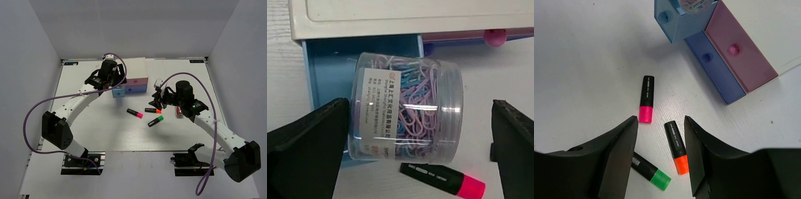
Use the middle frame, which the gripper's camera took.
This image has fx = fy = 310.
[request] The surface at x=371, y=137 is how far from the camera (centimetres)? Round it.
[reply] Around 14 centimetres
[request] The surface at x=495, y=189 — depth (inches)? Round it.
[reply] Around 16 inches
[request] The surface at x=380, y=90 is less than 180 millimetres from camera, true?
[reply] Yes
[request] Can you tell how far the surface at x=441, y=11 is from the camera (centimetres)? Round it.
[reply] Around 20 centimetres
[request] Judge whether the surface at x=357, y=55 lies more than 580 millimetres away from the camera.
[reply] No
